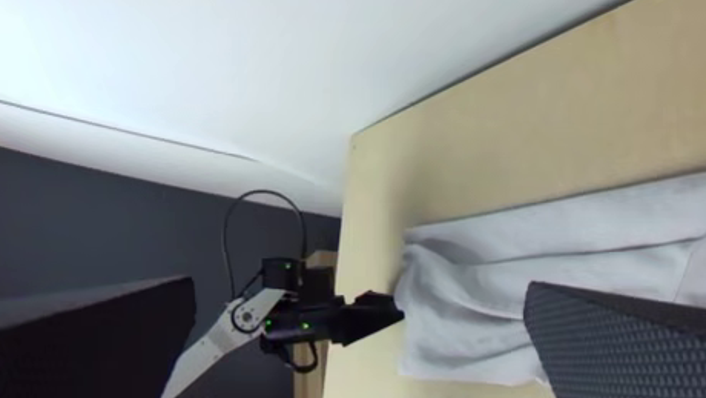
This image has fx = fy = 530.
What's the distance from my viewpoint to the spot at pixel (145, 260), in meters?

1.747 m

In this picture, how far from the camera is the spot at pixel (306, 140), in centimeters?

112.6 cm

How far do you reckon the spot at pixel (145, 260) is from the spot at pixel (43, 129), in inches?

24.9 in

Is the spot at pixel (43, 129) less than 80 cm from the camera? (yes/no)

No

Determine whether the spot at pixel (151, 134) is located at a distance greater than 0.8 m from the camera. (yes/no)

Yes

